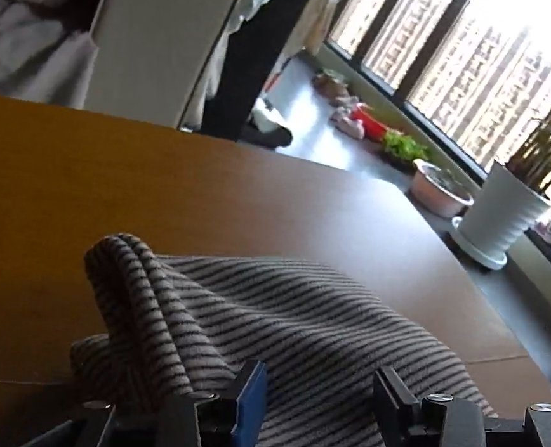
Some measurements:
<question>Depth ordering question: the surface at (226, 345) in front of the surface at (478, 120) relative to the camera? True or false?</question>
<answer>True</answer>
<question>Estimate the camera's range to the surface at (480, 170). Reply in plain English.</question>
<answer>Around 2.43m.</answer>
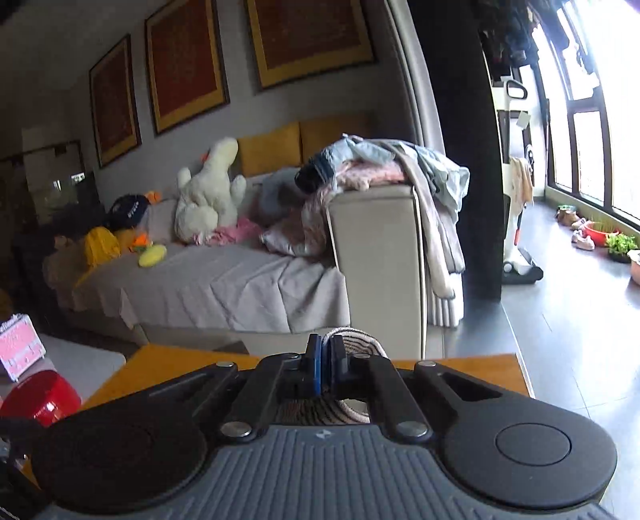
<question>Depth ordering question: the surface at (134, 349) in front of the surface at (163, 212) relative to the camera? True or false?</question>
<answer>True</answer>
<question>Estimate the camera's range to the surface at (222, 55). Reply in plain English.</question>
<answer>Around 1.43m.</answer>
